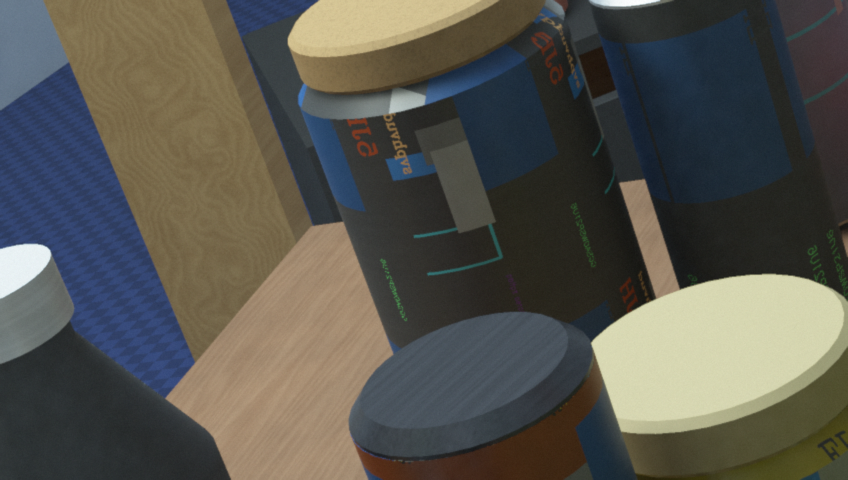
range to the jar at (467, 162) - 61.9cm
relative depth point (403, 276) wrt point (57, 460) - 19.2cm
the jar at (467, 162) to point (496, 283) straight line - 3.8cm
3D distance between point (111, 413) and point (135, 474) - 1.4cm
point (164, 27) camera range - 266.8cm
point (181, 87) depth estimate - 270.2cm
Euclidean distance point (181, 87) to point (57, 460) - 227.5cm
point (111, 413) depth estimate - 45.7cm
